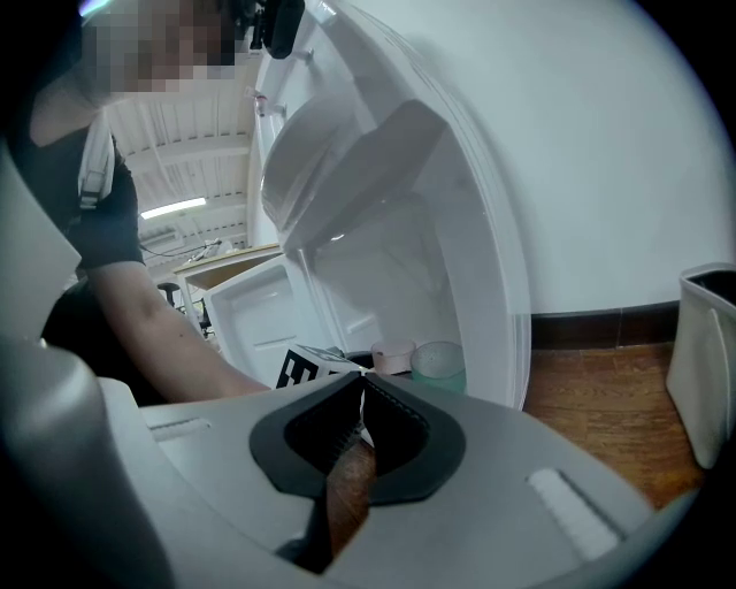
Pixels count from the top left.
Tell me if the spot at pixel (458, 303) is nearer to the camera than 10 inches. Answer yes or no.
Yes
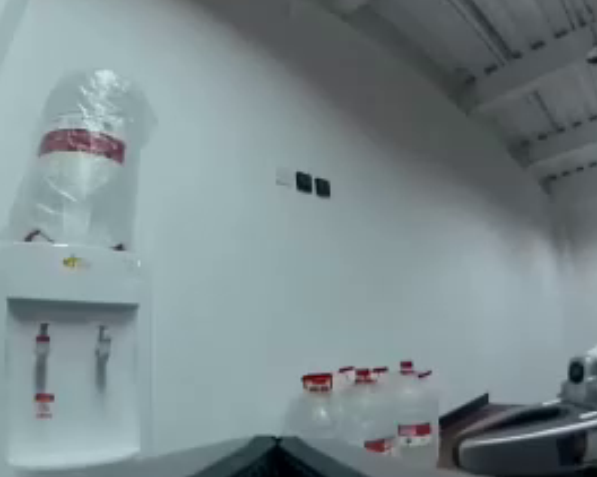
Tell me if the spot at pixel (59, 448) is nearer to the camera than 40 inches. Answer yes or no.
Yes
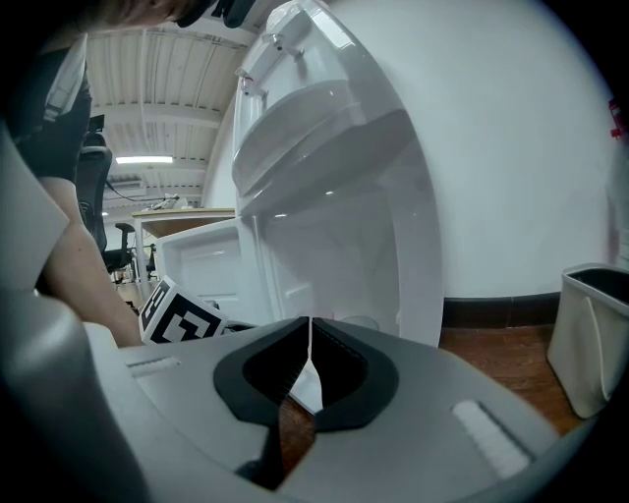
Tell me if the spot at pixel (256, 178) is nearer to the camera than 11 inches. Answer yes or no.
Yes
